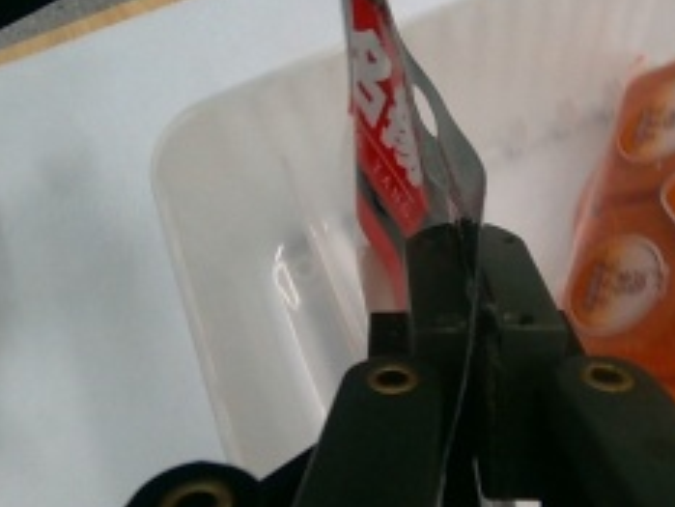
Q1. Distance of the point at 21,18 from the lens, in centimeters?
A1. 126.0 centimeters

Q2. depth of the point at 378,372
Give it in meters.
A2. 0.074 meters

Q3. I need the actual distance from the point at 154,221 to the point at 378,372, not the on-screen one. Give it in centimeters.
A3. 25.3 centimeters

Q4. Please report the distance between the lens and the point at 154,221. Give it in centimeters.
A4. 30.9 centimeters

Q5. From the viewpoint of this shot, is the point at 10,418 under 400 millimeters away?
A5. Yes

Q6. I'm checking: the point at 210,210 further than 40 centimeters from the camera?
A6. No

